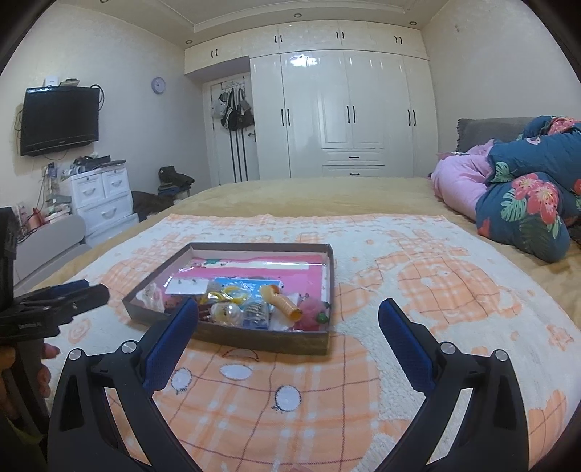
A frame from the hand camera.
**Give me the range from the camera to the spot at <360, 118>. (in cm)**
Maybe 232.9 cm.

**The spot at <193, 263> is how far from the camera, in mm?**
448 mm or so.

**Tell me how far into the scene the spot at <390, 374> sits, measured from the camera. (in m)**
It's roughly 0.176 m from the lens.

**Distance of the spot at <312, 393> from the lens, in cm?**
The depth is 17.4 cm.

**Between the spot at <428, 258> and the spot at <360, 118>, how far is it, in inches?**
Looks like 99.4 in.

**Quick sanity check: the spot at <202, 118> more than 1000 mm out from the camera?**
Yes

